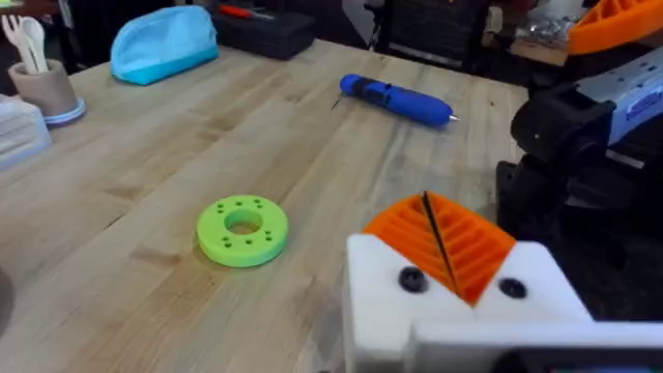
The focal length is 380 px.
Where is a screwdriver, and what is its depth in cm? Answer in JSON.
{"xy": [397, 101], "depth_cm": 63.4}
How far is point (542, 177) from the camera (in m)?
0.403
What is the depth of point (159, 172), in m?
0.452
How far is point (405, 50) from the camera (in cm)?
177.8
